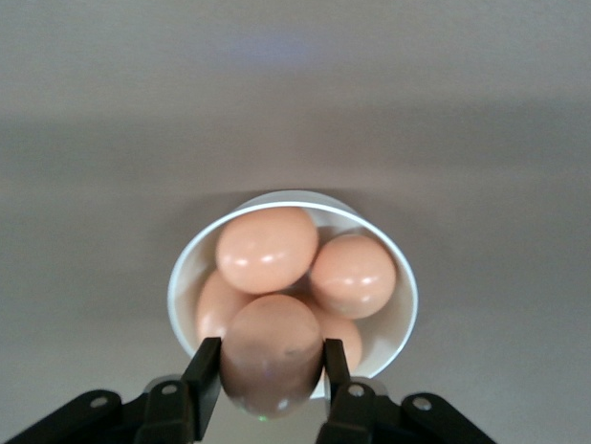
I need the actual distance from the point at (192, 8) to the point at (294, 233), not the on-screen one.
4.3 inches
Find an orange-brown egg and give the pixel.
(272, 353)
